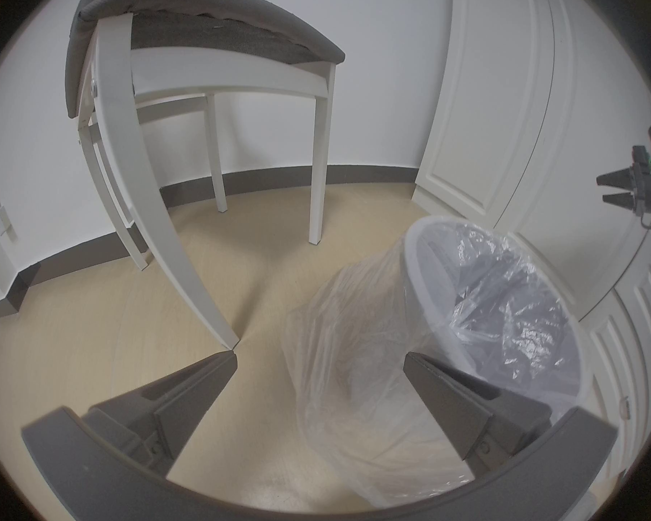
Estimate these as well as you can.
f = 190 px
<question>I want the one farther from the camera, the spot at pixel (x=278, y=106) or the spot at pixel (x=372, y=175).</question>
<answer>the spot at pixel (x=372, y=175)</answer>
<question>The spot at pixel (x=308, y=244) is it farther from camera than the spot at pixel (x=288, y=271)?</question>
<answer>yes</answer>
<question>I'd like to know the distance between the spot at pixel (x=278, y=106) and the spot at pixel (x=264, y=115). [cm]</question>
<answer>roughly 6.1 cm</answer>
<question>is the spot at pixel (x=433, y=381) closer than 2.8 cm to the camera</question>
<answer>no</answer>
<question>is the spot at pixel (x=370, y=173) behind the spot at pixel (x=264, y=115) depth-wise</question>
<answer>yes</answer>
